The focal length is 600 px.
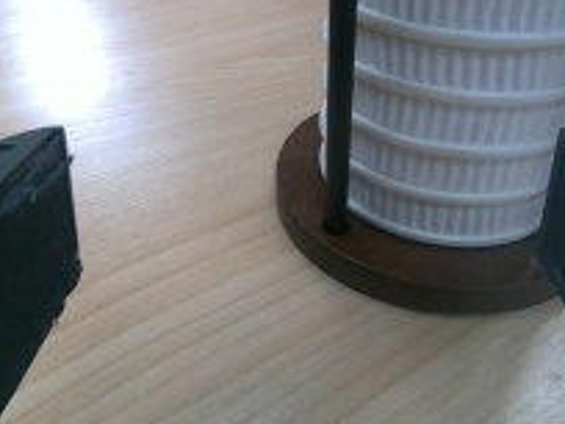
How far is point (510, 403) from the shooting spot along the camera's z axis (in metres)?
0.15

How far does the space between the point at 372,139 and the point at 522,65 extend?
4.3 centimetres

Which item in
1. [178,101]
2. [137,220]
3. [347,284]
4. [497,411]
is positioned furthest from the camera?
[178,101]

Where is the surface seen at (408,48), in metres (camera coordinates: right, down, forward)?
(0.030, -0.039, 0.142)

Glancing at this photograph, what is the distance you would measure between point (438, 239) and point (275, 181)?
5.8cm

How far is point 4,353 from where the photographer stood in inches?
3.10

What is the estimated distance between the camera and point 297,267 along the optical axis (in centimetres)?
18.3

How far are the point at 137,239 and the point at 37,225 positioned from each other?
0.11 metres

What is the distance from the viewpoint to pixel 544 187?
6.49 inches

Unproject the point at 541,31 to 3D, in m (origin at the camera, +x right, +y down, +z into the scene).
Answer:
(0.058, -0.040, 0.133)

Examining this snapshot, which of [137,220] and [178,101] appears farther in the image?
[178,101]

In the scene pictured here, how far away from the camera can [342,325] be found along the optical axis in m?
0.17

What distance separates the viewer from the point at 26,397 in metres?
0.15

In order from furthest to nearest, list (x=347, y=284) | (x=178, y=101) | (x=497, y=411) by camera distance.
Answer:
1. (x=178, y=101)
2. (x=347, y=284)
3. (x=497, y=411)

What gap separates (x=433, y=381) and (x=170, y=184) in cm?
11.2

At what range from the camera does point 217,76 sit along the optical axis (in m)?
0.28

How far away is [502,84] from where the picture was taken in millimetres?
141

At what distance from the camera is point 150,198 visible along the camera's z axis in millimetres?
209

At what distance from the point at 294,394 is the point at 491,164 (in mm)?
76

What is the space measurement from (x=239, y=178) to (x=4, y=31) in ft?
0.64

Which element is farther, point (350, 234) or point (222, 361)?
point (350, 234)

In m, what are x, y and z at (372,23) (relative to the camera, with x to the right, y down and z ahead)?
(0.022, -0.046, 0.143)
